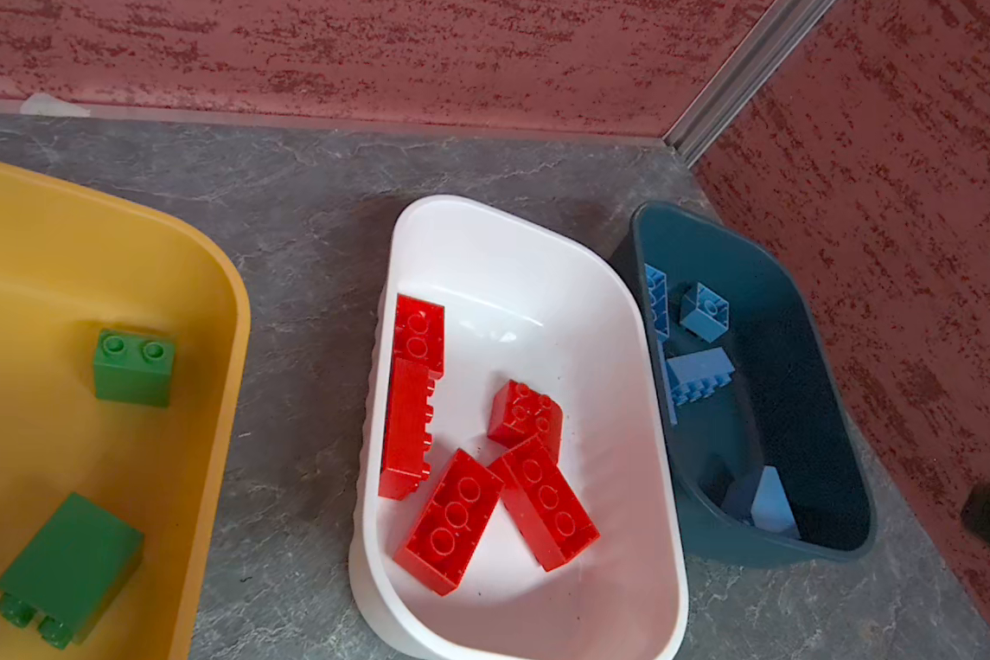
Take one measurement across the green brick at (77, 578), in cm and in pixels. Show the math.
Real size ≈ 3.5 cm
Edges: (29, 543), (108, 601)
Apparent size = sqrt((108 - 29)^2 + (601 - 543)^2) = 98 px
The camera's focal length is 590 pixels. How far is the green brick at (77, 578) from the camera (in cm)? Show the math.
Distance = focal length * real size / apparent size = 590 * 3.5 / 98 = 21.1 cm
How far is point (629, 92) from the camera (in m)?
0.589
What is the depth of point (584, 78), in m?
0.542
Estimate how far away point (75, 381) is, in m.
0.275
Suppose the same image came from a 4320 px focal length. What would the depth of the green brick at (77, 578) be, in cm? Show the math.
Distance = focal length * real size / apparent size = 4320 * 3.5 / 98 = 154.3 cm
